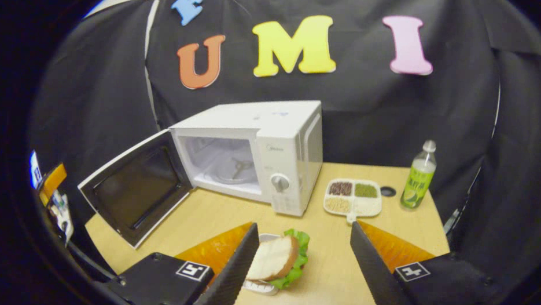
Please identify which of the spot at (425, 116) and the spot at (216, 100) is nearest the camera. The spot at (425, 116), it seems.
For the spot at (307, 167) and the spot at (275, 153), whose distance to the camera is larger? The spot at (307, 167) is further away.
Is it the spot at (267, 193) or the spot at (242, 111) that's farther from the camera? The spot at (242, 111), it's more distant.
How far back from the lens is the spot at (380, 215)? The depth is 0.388 m.
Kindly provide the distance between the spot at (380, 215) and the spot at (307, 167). It comes to 0.244 m.
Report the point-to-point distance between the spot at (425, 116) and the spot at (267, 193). Approximately 0.653 m.
